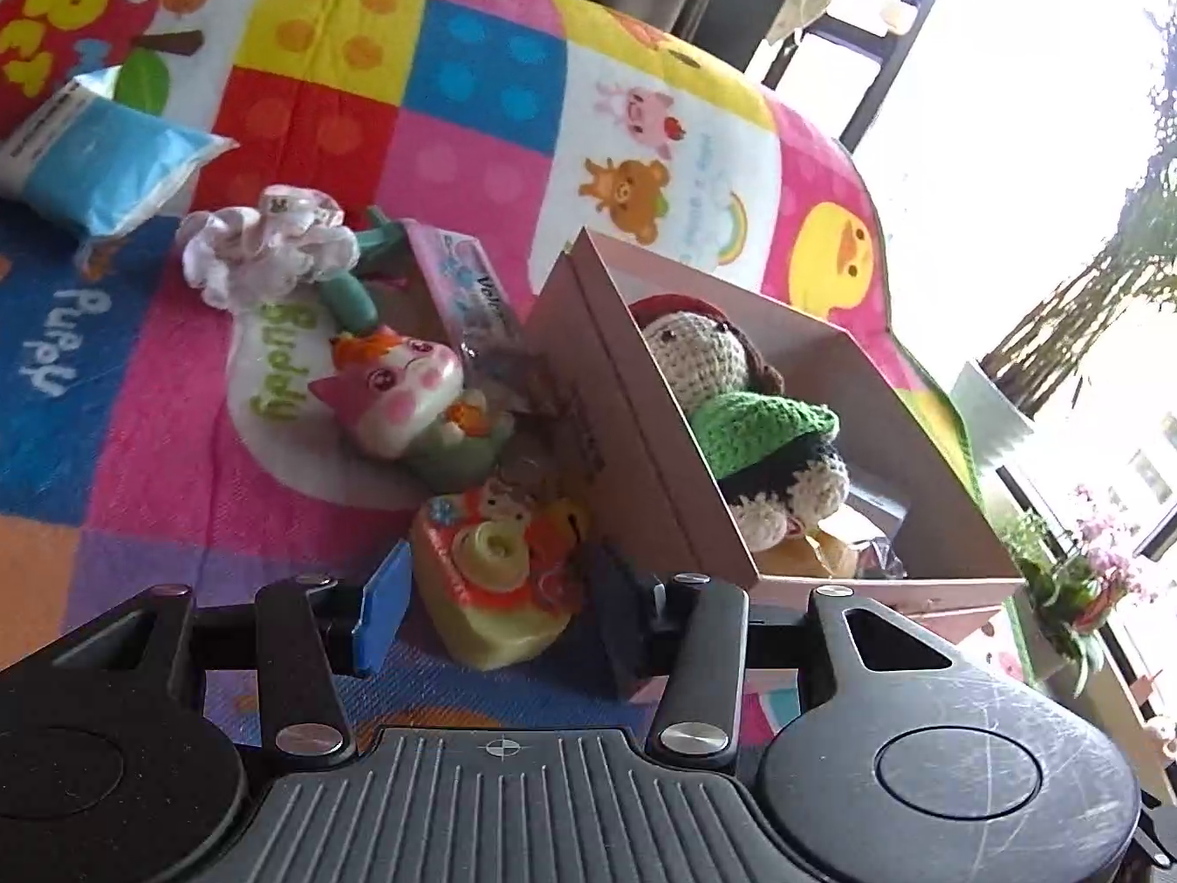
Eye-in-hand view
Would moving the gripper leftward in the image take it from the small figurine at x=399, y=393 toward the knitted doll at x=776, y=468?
no
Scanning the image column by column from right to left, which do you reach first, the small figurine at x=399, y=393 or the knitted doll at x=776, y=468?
the knitted doll
